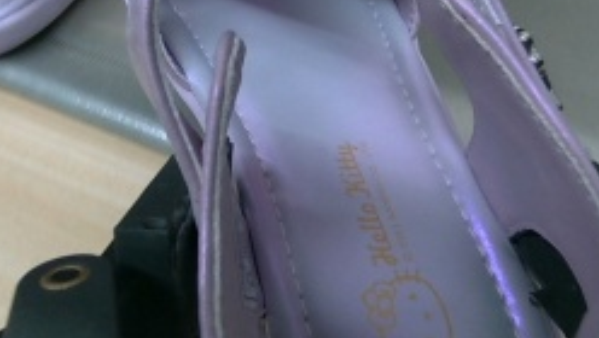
Query: what is distance of the lilac sandal near column 361, row 218 to the camera
Answer in a sentence.
Result: The range from the camera to the lilac sandal near column 361, row 218 is 0.088 metres.
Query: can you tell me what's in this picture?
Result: it's a close-up of a shiny lilac hello kitty shoe with stitched edges and gold print on the insole, with black gripper parts around it and a pale wood-look surface to the left.
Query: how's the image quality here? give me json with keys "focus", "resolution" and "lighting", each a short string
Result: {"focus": "a bit soft", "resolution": "low", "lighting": "somewhat dim, with a sheen on the shiny surface"}
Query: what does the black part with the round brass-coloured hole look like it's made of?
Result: black plastic, by the look
Query: How far away does the spot at column 580, row 232 sit from the point where this was shot? Answer in a sentence.
Result: The z-distance from the camera to the spot at column 580, row 232 is 0.072 metres.
Query: How much further away from here is the spot at column 85, row 133 than the spot at column 300, row 295? Answer in a sentence.
Result: The spot at column 85, row 133 is farther from the camera than the spot at column 300, row 295 by 0.098 metres.
